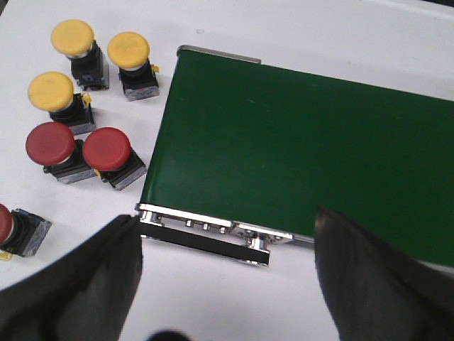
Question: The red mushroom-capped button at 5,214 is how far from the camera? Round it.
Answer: approximately 27 cm

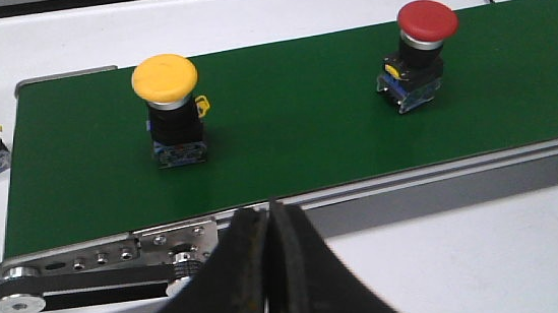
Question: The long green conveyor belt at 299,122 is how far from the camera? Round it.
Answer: approximately 37 cm

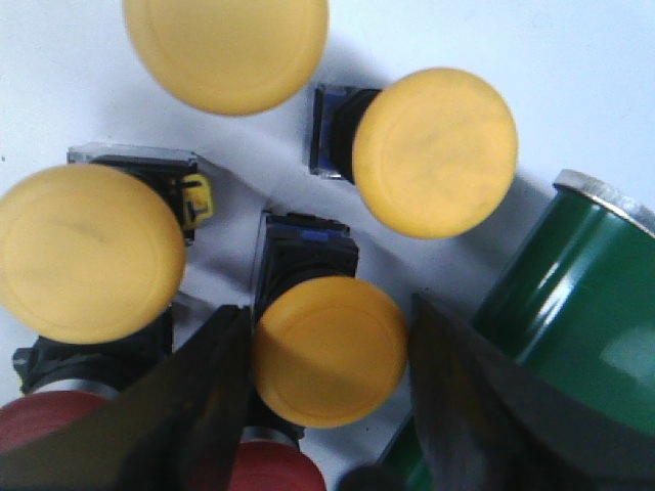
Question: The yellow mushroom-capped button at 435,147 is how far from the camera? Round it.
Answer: approximately 11 cm

